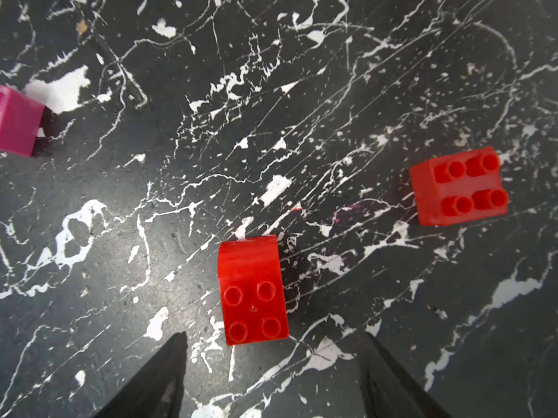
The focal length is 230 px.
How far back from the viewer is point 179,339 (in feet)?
0.268

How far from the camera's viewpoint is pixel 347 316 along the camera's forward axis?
13.5cm

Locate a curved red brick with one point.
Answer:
[253, 293]

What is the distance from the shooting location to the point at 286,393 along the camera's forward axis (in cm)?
13.3

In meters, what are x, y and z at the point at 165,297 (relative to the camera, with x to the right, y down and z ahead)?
(-0.066, 0.048, 0.135)

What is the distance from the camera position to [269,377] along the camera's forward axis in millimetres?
133

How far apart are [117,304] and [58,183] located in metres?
0.077

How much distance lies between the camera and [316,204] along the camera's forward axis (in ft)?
0.452

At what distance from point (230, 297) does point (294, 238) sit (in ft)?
0.174

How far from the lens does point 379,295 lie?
0.136m

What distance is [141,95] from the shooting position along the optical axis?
140 millimetres

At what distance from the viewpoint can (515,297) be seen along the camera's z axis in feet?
0.447

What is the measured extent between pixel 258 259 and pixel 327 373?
0.279ft

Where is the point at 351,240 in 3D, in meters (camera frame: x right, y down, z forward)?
(0.042, 0.017, 0.137)

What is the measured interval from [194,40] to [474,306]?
219mm
